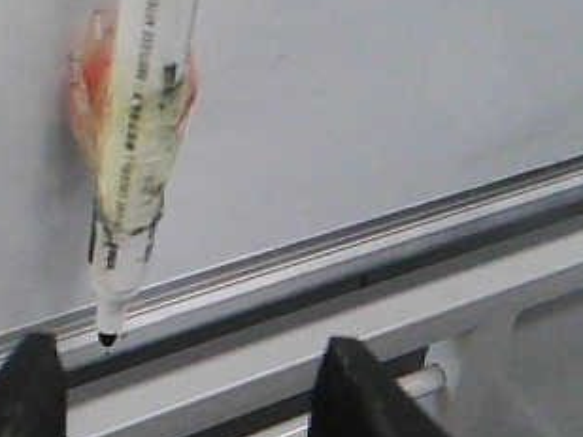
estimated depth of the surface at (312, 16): 224 millimeters
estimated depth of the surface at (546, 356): 434 millimeters
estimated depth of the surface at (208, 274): 271 millimeters
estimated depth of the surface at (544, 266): 365 millimeters
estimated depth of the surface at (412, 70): 255 millimeters
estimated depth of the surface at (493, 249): 361 millimeters
